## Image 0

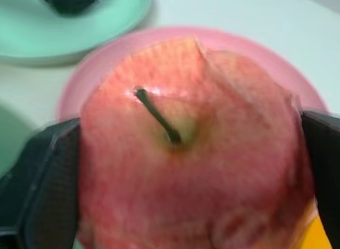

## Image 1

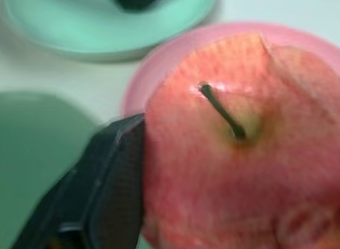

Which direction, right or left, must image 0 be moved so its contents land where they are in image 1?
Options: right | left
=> right
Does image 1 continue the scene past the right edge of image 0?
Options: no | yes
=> no
